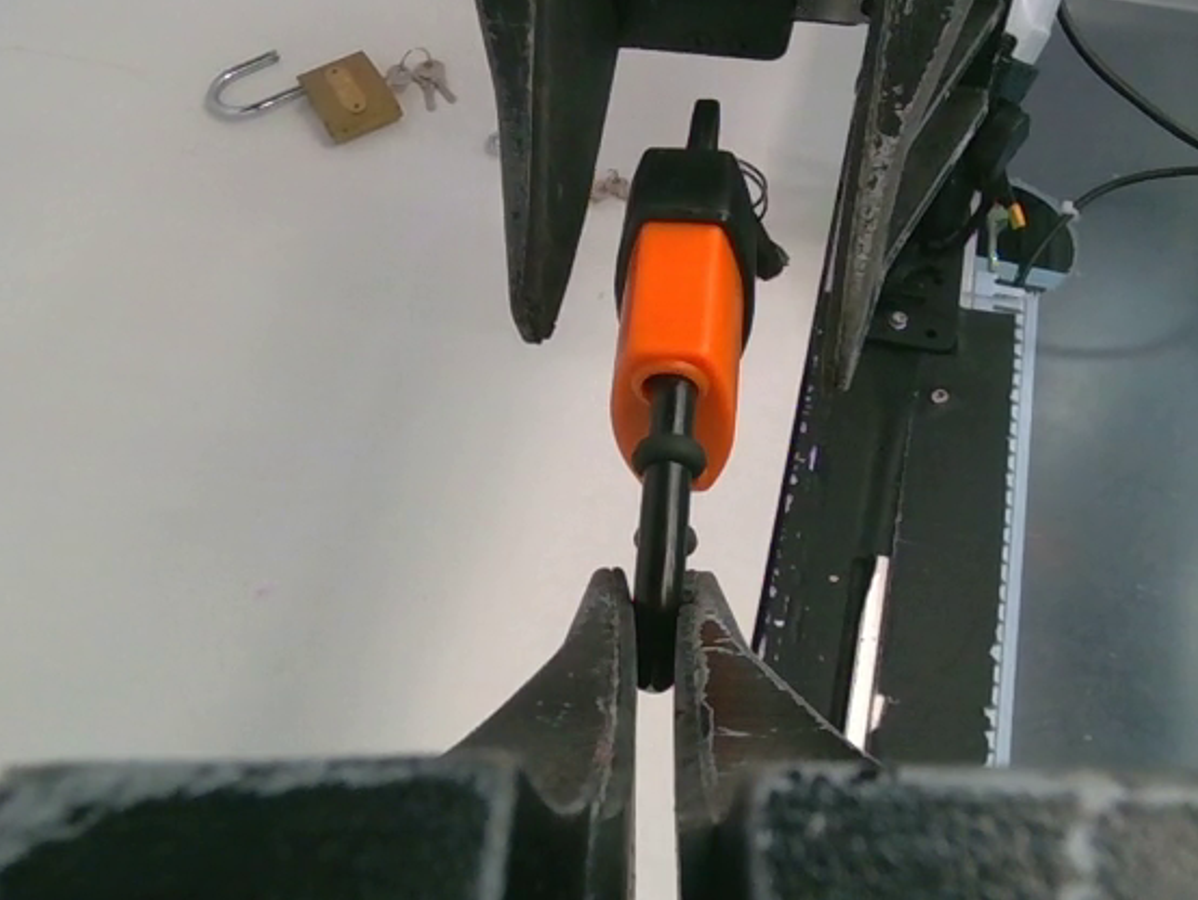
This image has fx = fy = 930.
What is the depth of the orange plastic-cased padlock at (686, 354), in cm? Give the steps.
Actual span: about 1.8 cm
Opposite edges: (619, 347), (739, 360)
Span in pixels = sqrt((739 - 619)^2 + (360 - 347)^2) = 121 px
Distance = focal length * actual span / span in pixels = 930 * 1.8 / 121 = 13.8 cm
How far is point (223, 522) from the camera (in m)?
0.508
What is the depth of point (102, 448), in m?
0.528
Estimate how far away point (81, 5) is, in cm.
69.3
